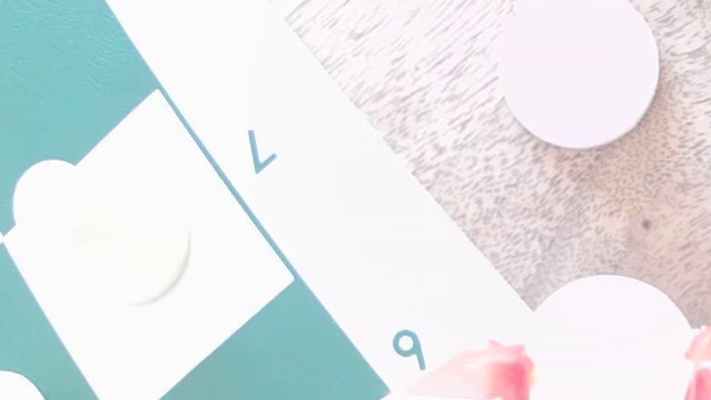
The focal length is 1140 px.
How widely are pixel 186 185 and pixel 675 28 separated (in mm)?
75

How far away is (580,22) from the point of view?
0.139m

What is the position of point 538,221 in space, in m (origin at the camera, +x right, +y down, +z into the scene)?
(0.025, 0.003, 0.154)

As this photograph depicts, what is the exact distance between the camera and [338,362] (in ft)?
0.513

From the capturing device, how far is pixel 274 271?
0.162 m

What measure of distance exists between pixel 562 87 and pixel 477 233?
0.023 metres

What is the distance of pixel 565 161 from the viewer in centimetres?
15.5

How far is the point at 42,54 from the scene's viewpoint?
18.0 centimetres

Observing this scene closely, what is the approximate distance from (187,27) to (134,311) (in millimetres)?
45

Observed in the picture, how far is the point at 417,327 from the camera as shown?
154 mm

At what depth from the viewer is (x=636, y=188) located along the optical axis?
5.97 inches

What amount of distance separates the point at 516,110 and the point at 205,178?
0.048 metres

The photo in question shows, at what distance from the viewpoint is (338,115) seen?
16.4 centimetres

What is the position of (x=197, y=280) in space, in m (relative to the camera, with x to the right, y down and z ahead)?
(-0.024, 0.012, 0.164)

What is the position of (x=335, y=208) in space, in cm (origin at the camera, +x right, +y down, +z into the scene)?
(-0.3, 0.1, 16.1)

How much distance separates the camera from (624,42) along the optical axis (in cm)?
14.7
